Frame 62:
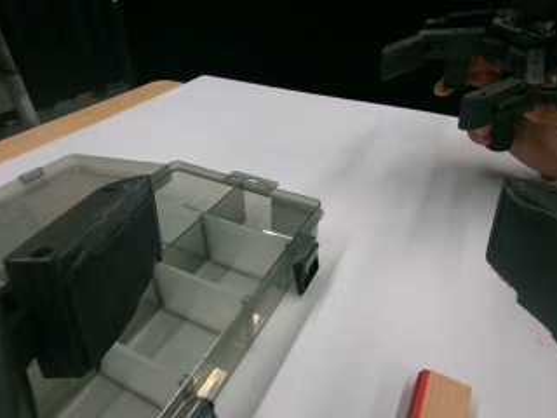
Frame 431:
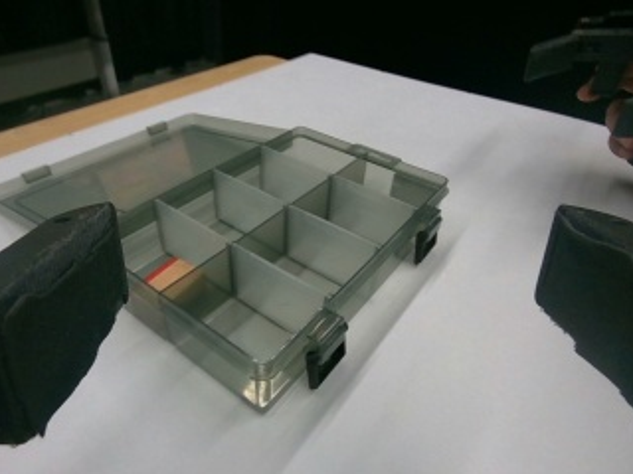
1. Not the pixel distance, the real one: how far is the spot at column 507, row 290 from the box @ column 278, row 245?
Approximately 0.147m
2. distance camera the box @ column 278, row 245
Approximately 0.269m
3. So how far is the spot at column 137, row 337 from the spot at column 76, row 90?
Approximately 2.287m
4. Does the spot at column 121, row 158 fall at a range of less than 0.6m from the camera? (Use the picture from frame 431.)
Yes
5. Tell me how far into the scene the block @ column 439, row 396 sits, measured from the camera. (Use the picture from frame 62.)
Approximately 0.174m
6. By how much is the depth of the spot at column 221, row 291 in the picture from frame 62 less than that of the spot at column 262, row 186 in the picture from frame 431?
0.140m
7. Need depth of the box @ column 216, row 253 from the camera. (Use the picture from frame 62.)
Approximately 0.264m
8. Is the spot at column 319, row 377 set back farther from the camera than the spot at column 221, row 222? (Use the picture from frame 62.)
No
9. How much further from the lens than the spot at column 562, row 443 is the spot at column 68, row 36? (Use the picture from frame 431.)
Approximately 1.550m
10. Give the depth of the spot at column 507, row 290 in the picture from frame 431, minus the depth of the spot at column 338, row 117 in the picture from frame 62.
-0.226m
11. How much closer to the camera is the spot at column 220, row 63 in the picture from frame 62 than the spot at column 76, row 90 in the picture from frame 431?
0.912m
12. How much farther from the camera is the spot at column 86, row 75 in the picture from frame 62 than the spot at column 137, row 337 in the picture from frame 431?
2.139m
